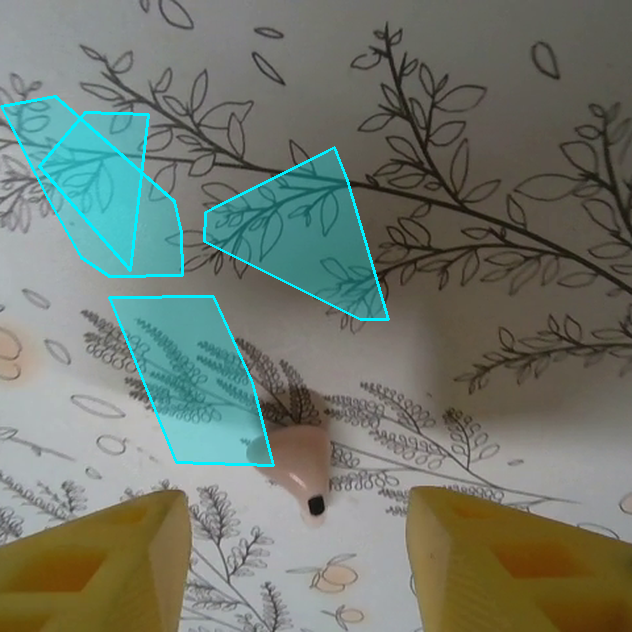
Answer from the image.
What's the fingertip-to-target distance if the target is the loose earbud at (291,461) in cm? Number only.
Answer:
1.1
